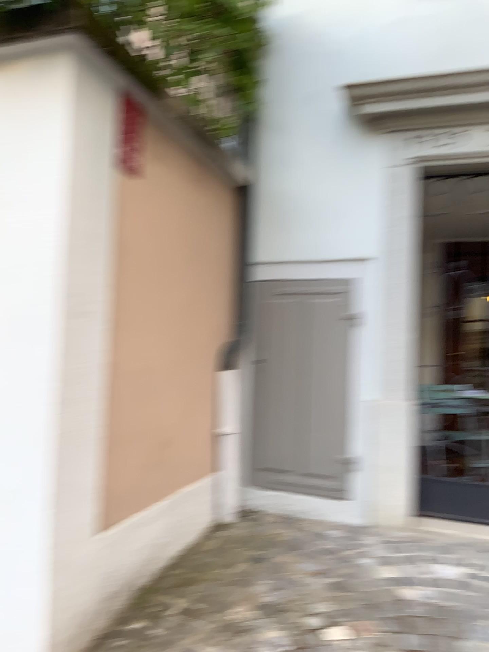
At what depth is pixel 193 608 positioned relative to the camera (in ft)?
7.06

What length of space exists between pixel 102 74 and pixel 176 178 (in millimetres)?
604

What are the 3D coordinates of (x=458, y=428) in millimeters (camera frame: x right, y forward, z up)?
(1202, 3045, -610)

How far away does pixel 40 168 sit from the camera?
73.5 inches

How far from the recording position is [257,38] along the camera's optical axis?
3.12 meters

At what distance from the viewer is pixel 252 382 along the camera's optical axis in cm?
331

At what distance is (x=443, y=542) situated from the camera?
2.72 meters

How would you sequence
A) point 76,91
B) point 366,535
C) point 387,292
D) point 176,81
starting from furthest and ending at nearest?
1. point 387,292
2. point 366,535
3. point 176,81
4. point 76,91

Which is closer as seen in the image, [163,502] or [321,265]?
[163,502]

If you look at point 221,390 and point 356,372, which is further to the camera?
point 356,372

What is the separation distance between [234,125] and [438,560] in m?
2.36

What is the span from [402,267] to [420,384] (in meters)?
0.65

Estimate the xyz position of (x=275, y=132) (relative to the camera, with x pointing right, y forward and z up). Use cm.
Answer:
(20, 343, 118)

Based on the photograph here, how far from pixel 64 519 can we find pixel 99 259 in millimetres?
856

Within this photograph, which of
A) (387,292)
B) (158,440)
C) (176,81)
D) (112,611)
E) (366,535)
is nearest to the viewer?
(112,611)

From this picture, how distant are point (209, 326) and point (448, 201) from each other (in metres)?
2.22

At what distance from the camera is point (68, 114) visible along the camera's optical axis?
6.00 feet

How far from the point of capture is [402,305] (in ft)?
9.90

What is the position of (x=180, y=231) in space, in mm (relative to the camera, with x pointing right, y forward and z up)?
(-279, 2422, 388)

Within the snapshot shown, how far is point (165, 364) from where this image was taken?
2.32m

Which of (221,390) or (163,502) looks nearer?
(163,502)

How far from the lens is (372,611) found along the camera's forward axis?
2.12 m

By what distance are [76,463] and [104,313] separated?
0.50 m
